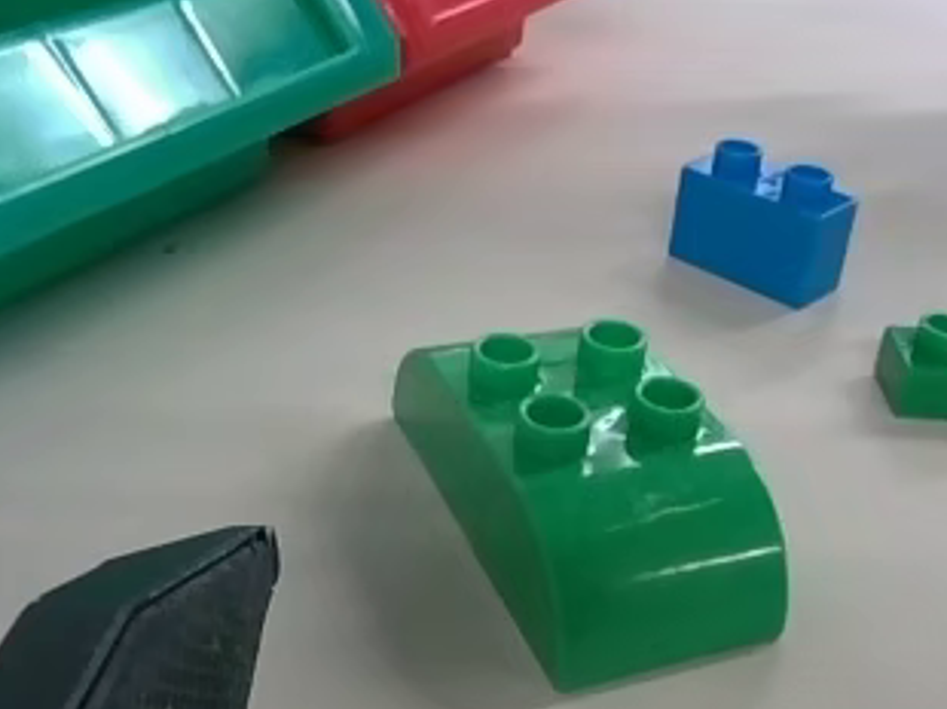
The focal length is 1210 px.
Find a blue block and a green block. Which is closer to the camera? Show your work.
Blue block: at (762, 224), depth ≈ 23.2 cm
Green block: at (612, 505), depth ≈ 14.6 cm
Comparison: 14.6 < 23.2
Closer: green block
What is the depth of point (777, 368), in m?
0.216
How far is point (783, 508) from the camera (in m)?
0.181
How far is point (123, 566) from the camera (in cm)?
8.3
